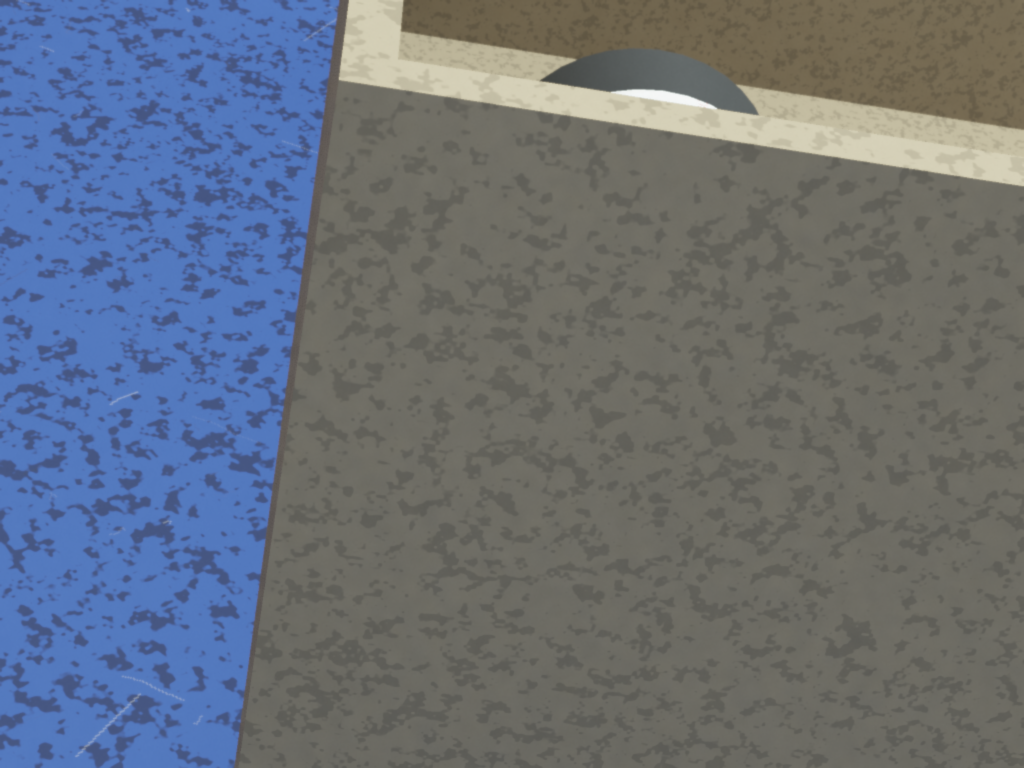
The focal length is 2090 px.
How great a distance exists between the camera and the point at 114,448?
36.9 centimetres

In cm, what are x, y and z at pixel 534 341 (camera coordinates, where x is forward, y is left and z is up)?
(17.1, -0.2, 0.3)

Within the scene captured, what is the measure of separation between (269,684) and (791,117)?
0.320m

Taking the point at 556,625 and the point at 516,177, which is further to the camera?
the point at 556,625

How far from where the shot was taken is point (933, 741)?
0.665 ft

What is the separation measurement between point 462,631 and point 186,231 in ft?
0.793

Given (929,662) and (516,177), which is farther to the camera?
(929,662)

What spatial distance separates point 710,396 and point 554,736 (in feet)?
0.147

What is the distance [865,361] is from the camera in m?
0.172

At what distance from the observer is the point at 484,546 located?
0.186 m

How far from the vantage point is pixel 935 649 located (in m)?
0.194

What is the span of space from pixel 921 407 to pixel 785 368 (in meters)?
0.013

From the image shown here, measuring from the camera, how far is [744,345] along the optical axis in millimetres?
171

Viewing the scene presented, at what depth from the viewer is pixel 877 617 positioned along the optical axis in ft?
0.629

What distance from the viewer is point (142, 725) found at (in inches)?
12.70

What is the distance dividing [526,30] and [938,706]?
314 millimetres

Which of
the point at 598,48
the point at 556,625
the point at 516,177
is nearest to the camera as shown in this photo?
the point at 516,177

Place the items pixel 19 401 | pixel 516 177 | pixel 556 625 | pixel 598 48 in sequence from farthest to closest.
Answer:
pixel 598 48
pixel 19 401
pixel 556 625
pixel 516 177

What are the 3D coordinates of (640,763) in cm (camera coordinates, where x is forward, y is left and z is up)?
(20.5, -1.3, -3.7)

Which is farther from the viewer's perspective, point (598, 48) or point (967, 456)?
point (598, 48)

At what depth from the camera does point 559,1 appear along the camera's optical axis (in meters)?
0.485

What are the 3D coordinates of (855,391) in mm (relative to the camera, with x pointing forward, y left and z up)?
(175, -29, -1)
